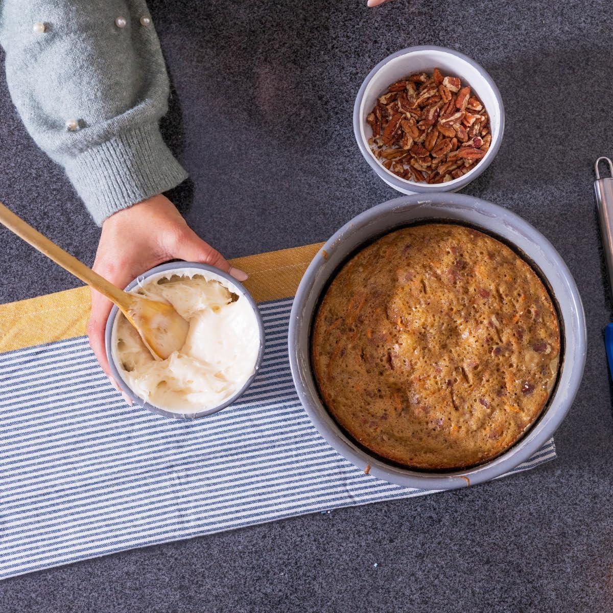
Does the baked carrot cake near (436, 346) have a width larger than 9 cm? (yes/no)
yes
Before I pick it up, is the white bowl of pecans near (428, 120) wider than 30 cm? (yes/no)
no
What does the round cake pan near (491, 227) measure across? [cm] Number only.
22.5
